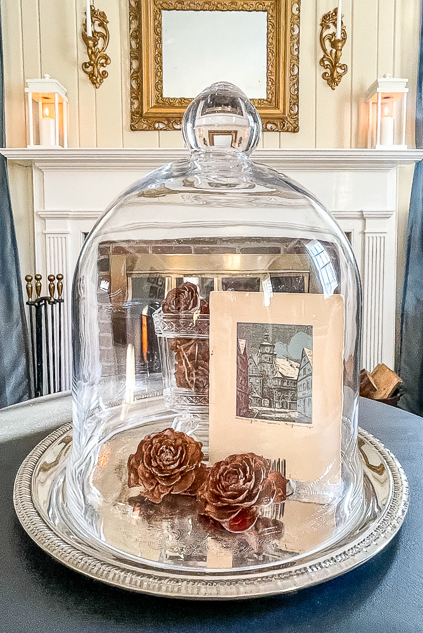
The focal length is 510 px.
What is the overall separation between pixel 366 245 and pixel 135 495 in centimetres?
190

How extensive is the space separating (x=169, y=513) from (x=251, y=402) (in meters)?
0.12

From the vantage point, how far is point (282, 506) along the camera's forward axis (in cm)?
41

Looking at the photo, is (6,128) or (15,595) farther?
(6,128)

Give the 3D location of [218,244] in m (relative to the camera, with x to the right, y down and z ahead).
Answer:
(0.01, -0.07, 0.51)

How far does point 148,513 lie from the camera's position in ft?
1.30

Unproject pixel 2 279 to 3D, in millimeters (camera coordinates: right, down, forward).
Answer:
(-860, -152, 2078)

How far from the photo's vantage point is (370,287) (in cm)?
214

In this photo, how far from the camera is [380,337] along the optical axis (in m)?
2.15

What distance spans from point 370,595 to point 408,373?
1984 mm

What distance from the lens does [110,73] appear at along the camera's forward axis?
2105 millimetres

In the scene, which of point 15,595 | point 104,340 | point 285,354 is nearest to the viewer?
point 15,595

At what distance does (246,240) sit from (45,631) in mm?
363

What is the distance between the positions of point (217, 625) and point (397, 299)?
208 cm

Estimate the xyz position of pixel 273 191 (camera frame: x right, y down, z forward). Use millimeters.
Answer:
(61, -123, 499)

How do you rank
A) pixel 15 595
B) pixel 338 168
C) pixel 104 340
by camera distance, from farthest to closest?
pixel 338 168 > pixel 104 340 > pixel 15 595

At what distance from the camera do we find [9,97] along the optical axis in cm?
213

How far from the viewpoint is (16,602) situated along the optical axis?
0.98ft

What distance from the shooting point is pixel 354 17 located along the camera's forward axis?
6.93 feet

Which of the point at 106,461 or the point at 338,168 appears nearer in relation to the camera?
the point at 106,461

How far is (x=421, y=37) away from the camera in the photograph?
207 centimetres

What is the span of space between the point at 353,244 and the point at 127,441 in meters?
1.81

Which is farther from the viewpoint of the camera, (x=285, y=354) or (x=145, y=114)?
(x=145, y=114)
